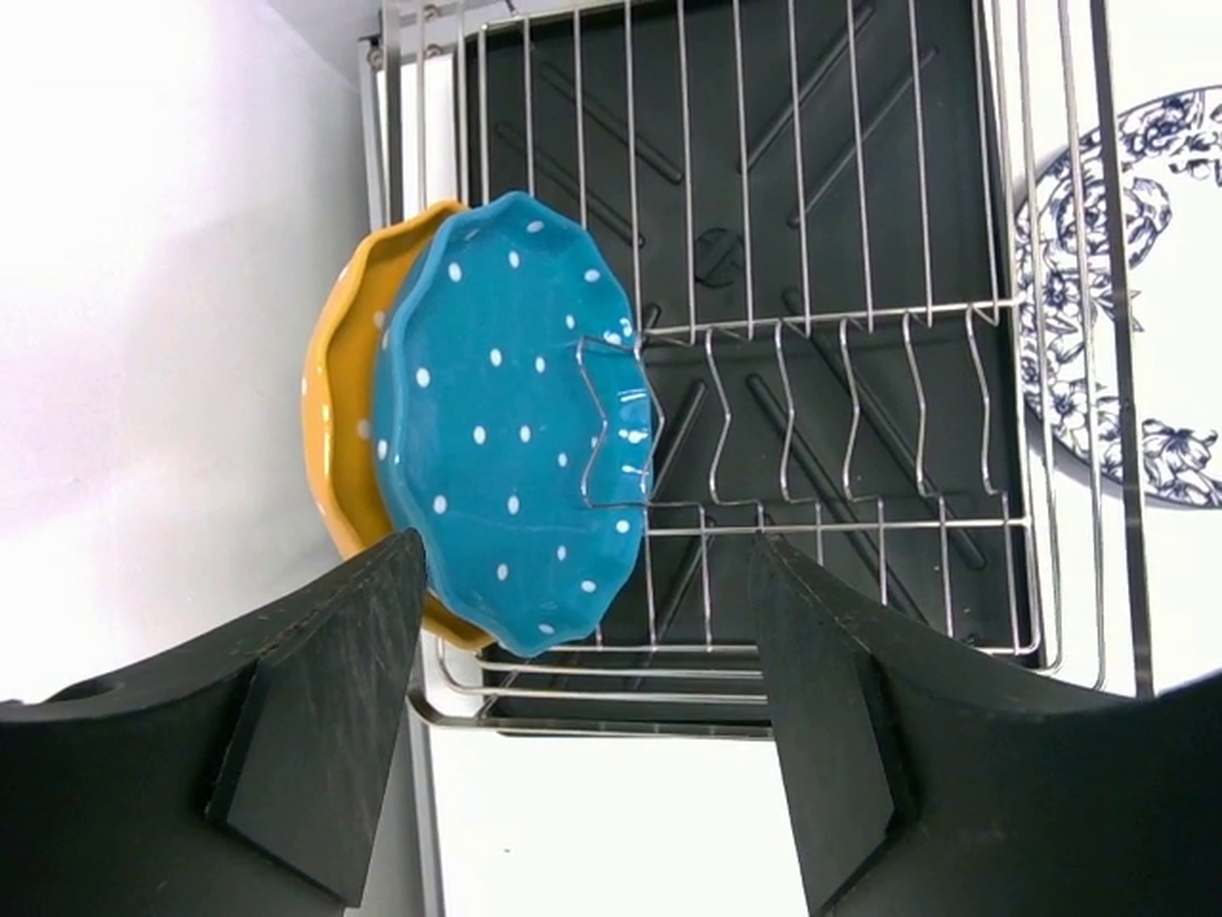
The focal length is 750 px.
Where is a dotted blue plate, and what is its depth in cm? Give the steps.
Pixel: (506, 426)
Edge pixels: (457, 215), (568, 640)
Size in pixels = √((568 - 457)² + (640 - 215)²) = 439 px
True size ≈ 18.3 cm
Distance = focal length × true size / size in pixels = 750 × 18.3 / 439 = 31.3 cm
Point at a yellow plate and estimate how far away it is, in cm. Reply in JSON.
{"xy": [340, 409], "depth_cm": 26.5}
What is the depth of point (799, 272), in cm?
39.4
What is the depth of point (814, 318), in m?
0.39
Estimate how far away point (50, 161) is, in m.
0.36
